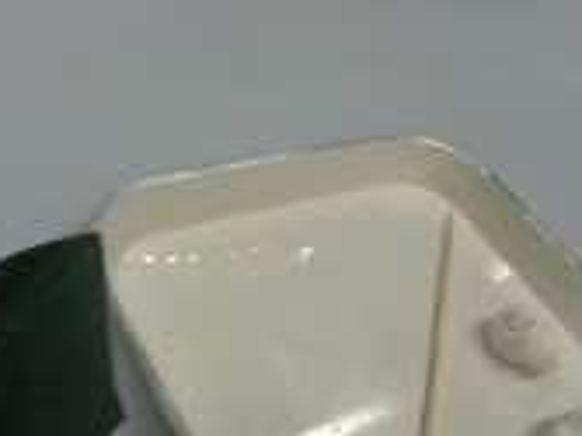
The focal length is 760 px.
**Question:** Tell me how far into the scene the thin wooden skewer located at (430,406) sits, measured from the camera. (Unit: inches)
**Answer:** 8.3in

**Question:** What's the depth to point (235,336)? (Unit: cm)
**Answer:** 21.5cm

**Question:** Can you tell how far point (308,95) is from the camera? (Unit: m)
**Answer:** 0.316m

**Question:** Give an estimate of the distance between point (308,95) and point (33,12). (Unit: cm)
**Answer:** 11.4cm

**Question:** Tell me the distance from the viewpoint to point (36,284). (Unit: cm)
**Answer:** 8.0cm

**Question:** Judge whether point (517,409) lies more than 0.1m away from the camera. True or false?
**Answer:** true

